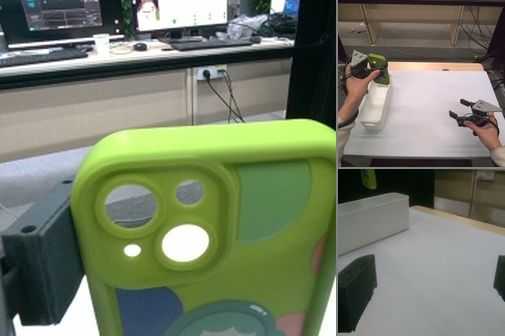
<question>Distance of the spot at pixel column 323, row 104 relative to the spot at pixel column 227, row 245, in m? Reply in plain English.</question>
<answer>1.46 m</answer>
<question>Distance of the spot at pixel column 284, row 94 relative to the spot at pixel column 34, row 279, in m? Reply in plain English.</question>
<answer>2.05 m</answer>
<question>Distance of the spot at pixel column 139, row 161 relative to the spot at pixel column 295, row 95, in m? Reply in plain English.</question>
<answer>1.44 m</answer>
<question>With the spot at pixel column 227, row 245 as zero, what's the depth of the spot at pixel column 323, row 104, in m? Reply in plain English.</question>
<answer>Just about 1.24 m.</answer>
<question>Is the spot at pixel column 284, row 94 in excess of 4 m from the lens?</question>
<answer>No.</answer>
<question>Which one is farther, camera-wise: the spot at pixel column 139, row 161 or the spot at pixel column 28, row 112? Reply in plain English.</question>
<answer>The spot at pixel column 28, row 112 sits farther back.</answer>
<question>Camera-to-spot at pixel column 295, row 95 range, in m? Reply in plain English.</question>
<answer>Close to 1.34 m.</answer>
<question>Determine whether the spot at pixel column 34, row 279 is positioned at a distance of less than 0.2 m from the camera.</question>
<answer>Yes.</answer>
